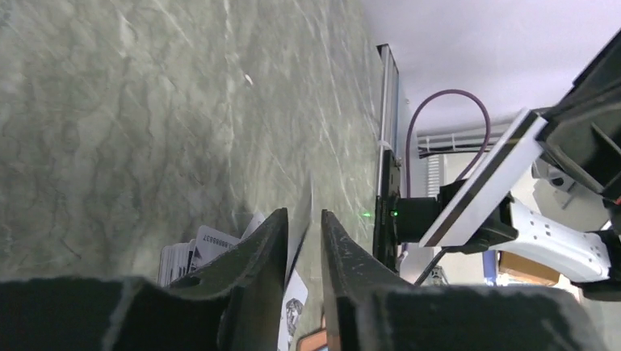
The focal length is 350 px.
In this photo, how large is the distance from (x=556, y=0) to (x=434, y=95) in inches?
8.85

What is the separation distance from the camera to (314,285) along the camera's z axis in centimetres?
28.0

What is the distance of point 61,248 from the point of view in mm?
116

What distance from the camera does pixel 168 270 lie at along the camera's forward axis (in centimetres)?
15.0

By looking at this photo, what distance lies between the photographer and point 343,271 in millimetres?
81

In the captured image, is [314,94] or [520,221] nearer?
[314,94]

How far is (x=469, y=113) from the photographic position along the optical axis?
713 mm

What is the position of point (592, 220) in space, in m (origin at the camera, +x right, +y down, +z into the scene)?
(0.542, 0.087, 0.651)

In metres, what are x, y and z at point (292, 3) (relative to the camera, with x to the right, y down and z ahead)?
(-0.014, -0.138, 0.280)

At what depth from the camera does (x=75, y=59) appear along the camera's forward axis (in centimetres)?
12.4

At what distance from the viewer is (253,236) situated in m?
0.108

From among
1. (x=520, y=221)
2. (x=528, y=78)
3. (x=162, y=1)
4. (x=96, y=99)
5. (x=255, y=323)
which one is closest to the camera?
(x=255, y=323)

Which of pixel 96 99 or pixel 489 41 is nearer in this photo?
pixel 96 99

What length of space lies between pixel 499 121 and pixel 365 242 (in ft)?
1.594

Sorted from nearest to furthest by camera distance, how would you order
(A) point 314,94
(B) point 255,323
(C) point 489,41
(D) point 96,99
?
(B) point 255,323, (D) point 96,99, (A) point 314,94, (C) point 489,41

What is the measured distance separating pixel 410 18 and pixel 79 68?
0.494m

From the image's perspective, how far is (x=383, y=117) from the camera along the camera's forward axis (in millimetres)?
520

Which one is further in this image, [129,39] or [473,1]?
[473,1]

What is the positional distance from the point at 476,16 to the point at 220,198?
1.587 feet

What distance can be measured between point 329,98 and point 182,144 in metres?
0.198

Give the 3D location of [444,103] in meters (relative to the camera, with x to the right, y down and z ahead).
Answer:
(0.269, -0.144, 0.691)

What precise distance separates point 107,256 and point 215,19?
134mm

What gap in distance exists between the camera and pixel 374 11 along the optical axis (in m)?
0.512
